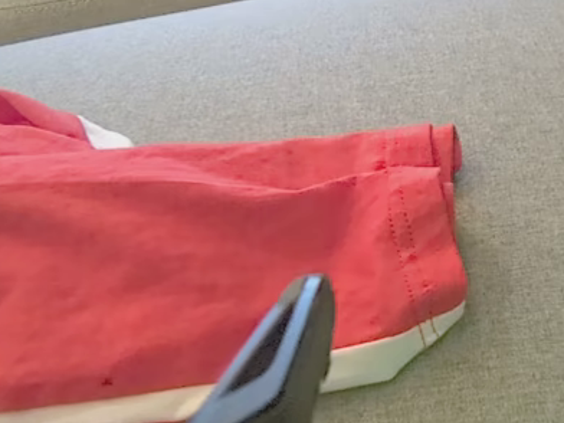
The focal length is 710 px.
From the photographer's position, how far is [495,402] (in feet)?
0.65

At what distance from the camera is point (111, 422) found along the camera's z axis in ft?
0.70

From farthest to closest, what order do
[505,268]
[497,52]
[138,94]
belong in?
[138,94]
[497,52]
[505,268]

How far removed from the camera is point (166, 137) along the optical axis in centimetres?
34.5

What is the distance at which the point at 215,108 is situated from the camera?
0.35 m

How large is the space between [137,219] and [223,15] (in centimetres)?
25.8

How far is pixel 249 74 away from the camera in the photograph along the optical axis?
14.78 inches

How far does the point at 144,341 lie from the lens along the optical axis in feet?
0.72

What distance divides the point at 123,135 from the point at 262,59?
9.3 centimetres

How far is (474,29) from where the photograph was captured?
0.35 m

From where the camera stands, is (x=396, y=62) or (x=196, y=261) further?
(x=396, y=62)

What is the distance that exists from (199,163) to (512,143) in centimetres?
12.0

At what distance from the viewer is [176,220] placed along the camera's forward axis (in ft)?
0.78

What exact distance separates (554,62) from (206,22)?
8.93 inches

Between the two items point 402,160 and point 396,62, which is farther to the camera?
point 396,62

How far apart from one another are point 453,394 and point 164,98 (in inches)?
9.08

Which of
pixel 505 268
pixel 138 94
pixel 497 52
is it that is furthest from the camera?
pixel 138 94

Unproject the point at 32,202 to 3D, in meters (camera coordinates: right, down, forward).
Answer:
(-0.075, -0.003, 0.245)

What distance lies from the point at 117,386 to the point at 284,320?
0.13 meters

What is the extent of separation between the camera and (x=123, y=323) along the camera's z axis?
0.734 ft

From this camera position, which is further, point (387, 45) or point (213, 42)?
point (213, 42)

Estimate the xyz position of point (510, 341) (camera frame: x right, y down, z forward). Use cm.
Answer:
(7.0, 4.1, 21.0)

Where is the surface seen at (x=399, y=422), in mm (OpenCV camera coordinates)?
(34, 62, 206)
